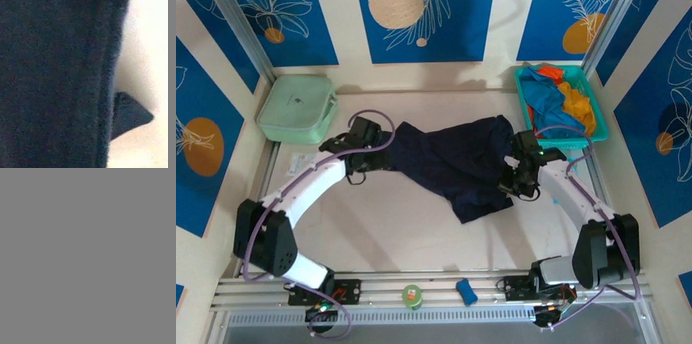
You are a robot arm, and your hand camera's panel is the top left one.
(1) If I'm looking through this camera, how far away is the spot at (128, 57)?
A. 36 cm
B. 17 cm
Solution: B.
(2) Between the spot at (77, 31) and the spot at (129, 144), what's closest to the camera?
A. the spot at (77, 31)
B. the spot at (129, 144)
Solution: A.
(3) Tell me how far into the scene the spot at (128, 14) sits, measured from the camera.
A. 16 cm
B. 24 cm
C. 56 cm
D. 37 cm
Solution: A.
(4) Work out how far the spot at (6, 61) is from the camera's viewpoint.
A. 8 cm
B. 3 cm
C. 5 cm
D. 12 cm
Solution: D.
(5) How far from the camera would you say the spot at (142, 89) is?
A. 17 cm
B. 32 cm
C. 60 cm
D. 9 cm
Solution: A.
(6) For this image, is the spot at (129, 100) less than 39 cm away from the camera?
A. Yes
B. No
Solution: A.
